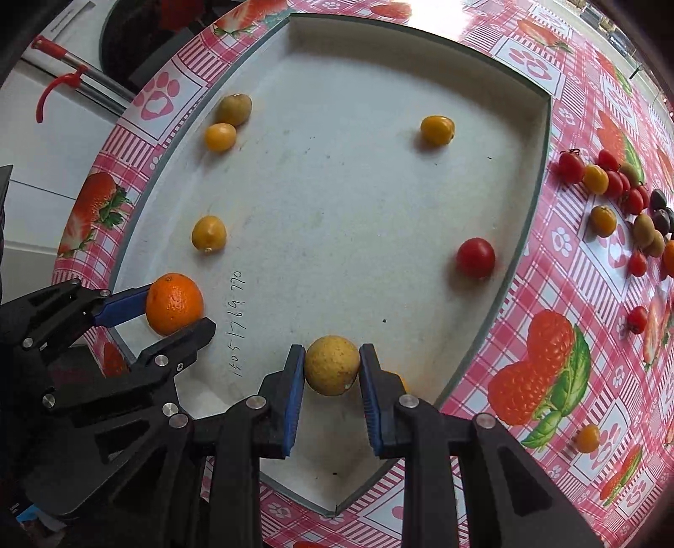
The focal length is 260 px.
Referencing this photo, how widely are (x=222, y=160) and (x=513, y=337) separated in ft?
0.732

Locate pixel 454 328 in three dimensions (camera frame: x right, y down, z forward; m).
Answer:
(0.065, 0.022, 0.124)

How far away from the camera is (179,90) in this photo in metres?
0.150

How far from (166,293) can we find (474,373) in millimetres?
183

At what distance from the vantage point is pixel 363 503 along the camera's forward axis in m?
0.132

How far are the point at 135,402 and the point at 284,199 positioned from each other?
0.440 ft

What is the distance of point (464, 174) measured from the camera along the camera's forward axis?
128mm

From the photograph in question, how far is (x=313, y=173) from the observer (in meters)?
0.144

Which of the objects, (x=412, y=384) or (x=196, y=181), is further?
(x=196, y=181)

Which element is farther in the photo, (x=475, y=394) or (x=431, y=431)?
(x=475, y=394)

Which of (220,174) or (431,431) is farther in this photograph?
(220,174)

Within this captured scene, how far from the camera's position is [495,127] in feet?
0.405

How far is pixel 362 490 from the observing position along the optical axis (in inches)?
4.07

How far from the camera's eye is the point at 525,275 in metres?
0.122

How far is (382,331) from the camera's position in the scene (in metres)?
0.134

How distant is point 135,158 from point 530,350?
33.5 cm

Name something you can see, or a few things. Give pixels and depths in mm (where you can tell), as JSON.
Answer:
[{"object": "yellow-brown round fruit", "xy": [331, 365], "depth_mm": 106}, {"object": "strawberry-patterned tablecloth", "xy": [560, 371]}, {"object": "small yellow tomato", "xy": [586, 439]}]

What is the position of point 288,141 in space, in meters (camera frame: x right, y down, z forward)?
(-0.028, -0.095, 0.149)
